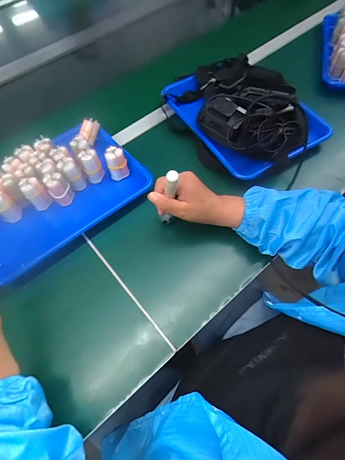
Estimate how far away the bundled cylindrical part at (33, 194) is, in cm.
49.1
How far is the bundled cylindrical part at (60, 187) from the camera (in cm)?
49.5
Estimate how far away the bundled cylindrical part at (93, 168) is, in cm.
51.7
